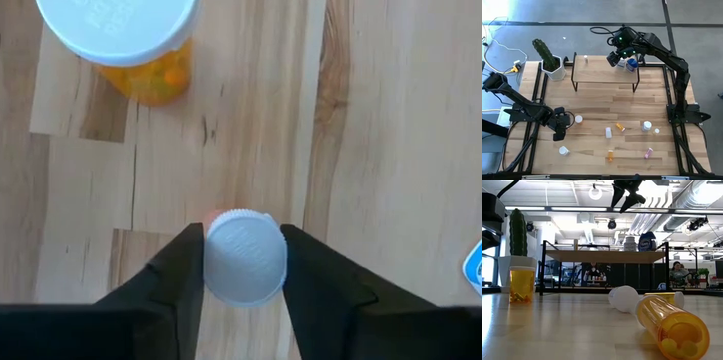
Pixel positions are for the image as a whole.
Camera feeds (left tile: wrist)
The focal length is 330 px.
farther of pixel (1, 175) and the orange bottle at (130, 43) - Pixel (1, 175).
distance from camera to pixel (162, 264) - 0.07 m.
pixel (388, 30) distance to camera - 0.17 m.
